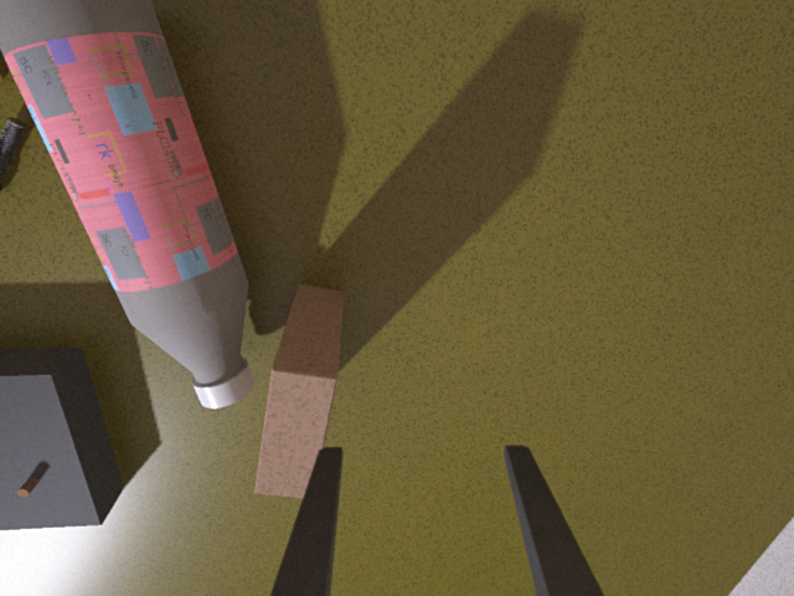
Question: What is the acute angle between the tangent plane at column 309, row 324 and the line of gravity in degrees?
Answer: 0°

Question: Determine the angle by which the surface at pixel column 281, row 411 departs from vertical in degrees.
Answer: 90°

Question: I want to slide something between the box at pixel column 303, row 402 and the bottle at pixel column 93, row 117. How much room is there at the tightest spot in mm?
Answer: 14 mm

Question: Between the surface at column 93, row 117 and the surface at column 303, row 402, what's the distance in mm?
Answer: 135 mm

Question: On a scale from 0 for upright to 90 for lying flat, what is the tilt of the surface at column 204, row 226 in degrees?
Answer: 31°

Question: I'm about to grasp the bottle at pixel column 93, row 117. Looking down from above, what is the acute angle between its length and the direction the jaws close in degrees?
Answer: 79°

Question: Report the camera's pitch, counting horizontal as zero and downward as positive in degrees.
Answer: 67°

